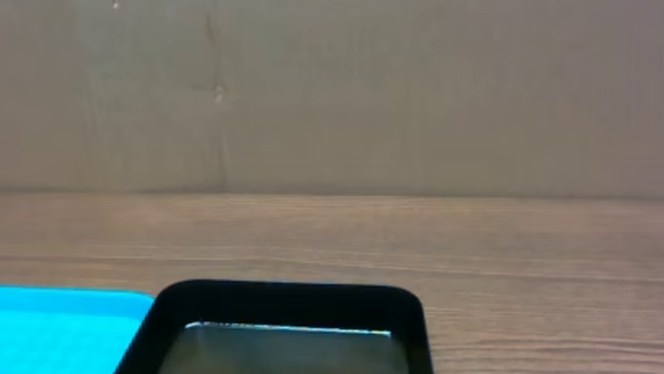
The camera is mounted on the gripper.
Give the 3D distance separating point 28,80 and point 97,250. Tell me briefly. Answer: Straight-line distance, point 28,80 to point 97,250: 0.243 m.
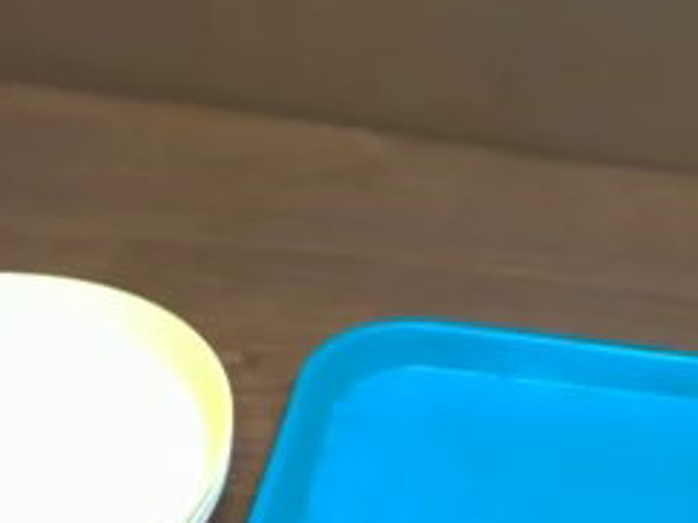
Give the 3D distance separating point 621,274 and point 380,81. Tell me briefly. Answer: Straight-line distance, point 621,274 to point 380,81: 0.215 m.
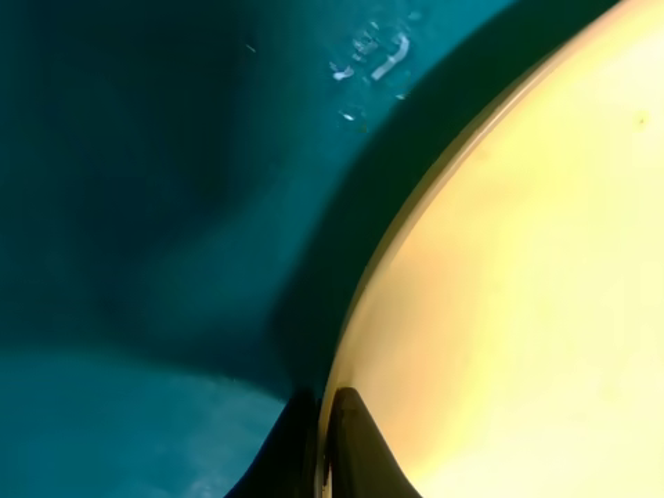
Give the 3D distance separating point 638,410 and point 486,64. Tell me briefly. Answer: Straight-line distance, point 638,410 to point 486,64: 0.109 m.
